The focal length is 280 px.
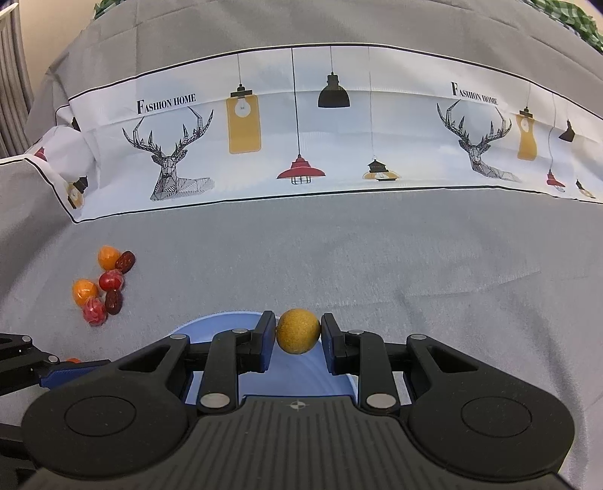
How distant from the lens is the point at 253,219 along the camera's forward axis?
0.389 meters

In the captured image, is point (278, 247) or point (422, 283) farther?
point (278, 247)

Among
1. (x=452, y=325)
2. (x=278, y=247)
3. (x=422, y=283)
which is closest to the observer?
(x=452, y=325)

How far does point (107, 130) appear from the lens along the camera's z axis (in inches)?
17.10

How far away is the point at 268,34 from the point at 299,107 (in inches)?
6.14

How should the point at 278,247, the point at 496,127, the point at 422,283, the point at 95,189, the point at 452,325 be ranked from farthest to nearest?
the point at 95,189
the point at 496,127
the point at 278,247
the point at 422,283
the point at 452,325

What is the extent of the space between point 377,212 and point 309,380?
0.837ft

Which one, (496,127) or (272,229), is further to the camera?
(496,127)

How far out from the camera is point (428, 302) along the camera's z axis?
0.271 metres

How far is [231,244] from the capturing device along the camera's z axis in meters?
0.355

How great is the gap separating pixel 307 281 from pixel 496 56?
58.8cm

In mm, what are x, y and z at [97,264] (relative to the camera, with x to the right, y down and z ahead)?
(-301, 17, 341)

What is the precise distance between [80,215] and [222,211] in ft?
1.070

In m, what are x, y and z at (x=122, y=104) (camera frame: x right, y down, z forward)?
(-0.356, -0.299, 0.424)

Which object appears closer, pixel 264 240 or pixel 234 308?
pixel 234 308

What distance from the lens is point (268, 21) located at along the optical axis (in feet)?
1.229

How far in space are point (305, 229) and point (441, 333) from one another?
0.693 feet

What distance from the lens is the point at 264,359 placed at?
96mm

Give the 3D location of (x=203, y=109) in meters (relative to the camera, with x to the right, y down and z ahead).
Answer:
(-0.180, -0.269, 0.459)

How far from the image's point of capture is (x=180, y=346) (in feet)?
0.266

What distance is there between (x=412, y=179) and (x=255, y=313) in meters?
0.349

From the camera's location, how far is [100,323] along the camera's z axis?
0.872 ft

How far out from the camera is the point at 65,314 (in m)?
0.275
